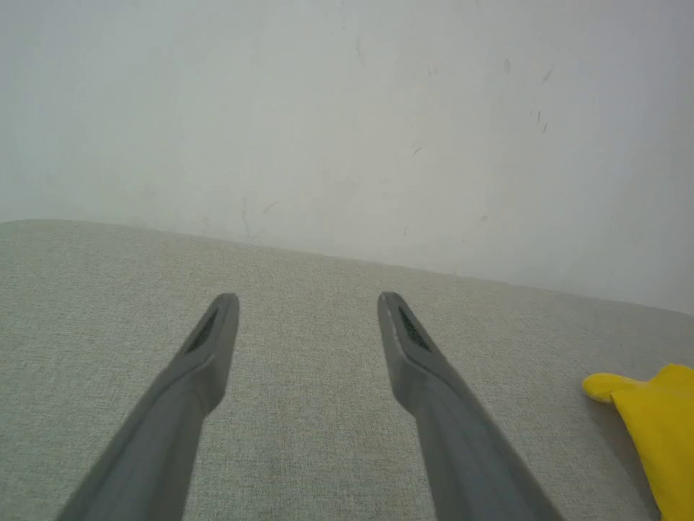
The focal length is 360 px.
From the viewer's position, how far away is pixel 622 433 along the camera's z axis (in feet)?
0.880

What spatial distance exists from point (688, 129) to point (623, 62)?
0.607 ft

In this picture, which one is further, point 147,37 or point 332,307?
point 147,37

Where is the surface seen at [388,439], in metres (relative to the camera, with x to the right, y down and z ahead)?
(0.024, 0.108, 0.218)

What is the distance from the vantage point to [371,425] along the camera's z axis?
223 millimetres

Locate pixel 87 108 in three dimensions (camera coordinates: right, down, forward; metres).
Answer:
(-0.337, -0.198, 0.428)

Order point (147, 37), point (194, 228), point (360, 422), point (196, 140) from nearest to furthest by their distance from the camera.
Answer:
1. point (360, 422)
2. point (147, 37)
3. point (196, 140)
4. point (194, 228)

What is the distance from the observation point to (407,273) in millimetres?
426

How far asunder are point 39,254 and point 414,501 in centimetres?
36.6

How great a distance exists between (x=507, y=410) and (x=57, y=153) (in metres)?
0.603

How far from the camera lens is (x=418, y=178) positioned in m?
0.552

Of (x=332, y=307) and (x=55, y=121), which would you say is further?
(x=55, y=121)

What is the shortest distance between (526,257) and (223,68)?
0.586 metres

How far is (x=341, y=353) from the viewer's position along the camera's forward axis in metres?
0.270

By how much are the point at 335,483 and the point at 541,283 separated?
646mm

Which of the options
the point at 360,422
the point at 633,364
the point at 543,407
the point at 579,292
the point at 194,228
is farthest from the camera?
the point at 579,292

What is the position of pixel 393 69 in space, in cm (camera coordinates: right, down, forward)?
(6.0, -24.7, 45.9)

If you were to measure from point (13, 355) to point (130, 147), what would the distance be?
346 mm

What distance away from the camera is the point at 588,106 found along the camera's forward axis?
52.2cm

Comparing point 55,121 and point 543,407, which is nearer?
point 543,407

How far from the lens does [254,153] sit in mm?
494

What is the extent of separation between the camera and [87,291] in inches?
10.78

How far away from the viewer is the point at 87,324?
243 millimetres
